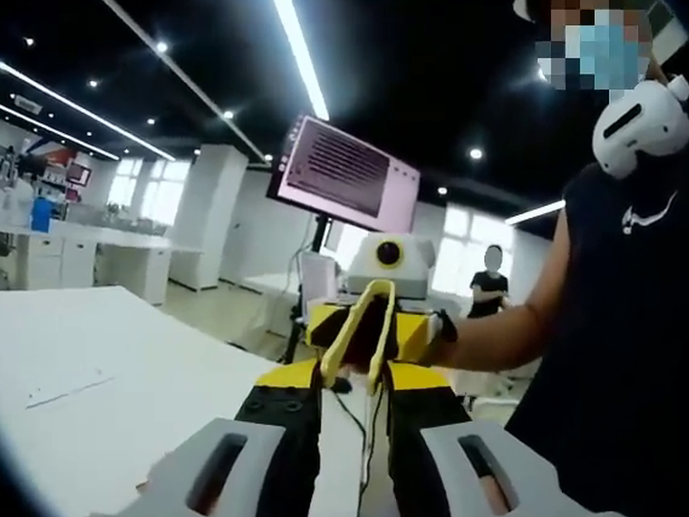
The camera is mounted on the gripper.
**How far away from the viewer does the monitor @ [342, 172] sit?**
Its depth is about 34.7 inches.

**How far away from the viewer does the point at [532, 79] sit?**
Its depth is about 52.2 inches.

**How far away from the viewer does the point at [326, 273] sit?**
Its depth is about 42.2 inches.

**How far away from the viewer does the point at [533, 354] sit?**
Its depth is about 11.4 inches.

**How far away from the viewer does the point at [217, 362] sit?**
Its depth is about 25.8 inches.

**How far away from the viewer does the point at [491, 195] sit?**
Its depth is about 145.8 inches.

